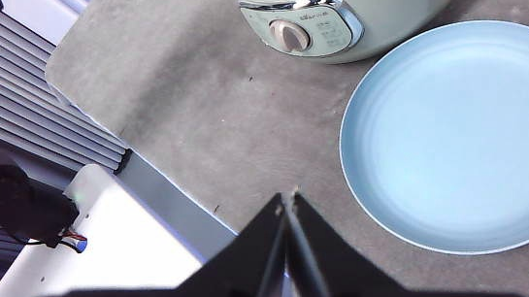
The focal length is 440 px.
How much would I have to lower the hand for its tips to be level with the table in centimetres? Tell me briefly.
I'd estimate 24.6 centimetres.
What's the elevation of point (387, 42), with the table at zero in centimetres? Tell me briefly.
Its height is 3.5 centimetres.
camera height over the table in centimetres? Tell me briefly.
It's 36.0 centimetres up.
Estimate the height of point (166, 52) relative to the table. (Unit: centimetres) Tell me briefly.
It's 0.0 centimetres up.
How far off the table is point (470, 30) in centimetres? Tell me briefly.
Its height is 2.1 centimetres.
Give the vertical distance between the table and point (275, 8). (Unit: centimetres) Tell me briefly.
It's 11.5 centimetres up.
